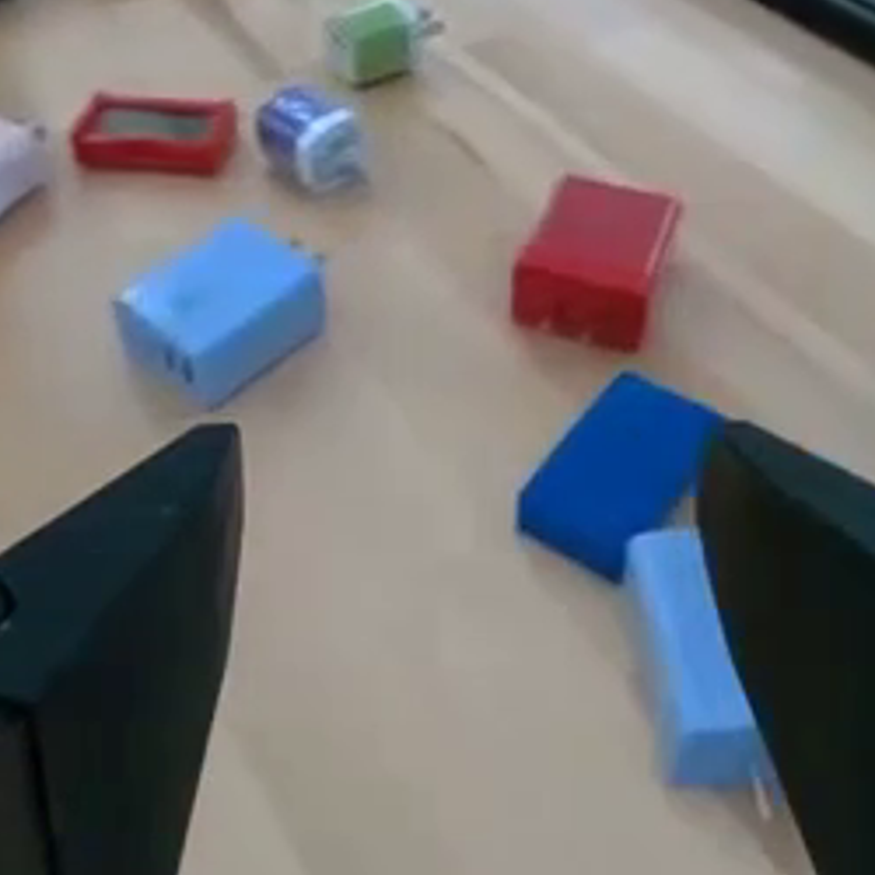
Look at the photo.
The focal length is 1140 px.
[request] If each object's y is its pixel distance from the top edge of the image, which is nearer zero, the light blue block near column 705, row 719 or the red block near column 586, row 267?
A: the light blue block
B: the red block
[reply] B: the red block
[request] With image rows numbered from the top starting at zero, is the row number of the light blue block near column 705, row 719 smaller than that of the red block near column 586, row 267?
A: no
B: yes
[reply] A: no
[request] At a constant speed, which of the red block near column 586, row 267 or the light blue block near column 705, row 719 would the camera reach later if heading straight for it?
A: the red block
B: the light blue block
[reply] A: the red block
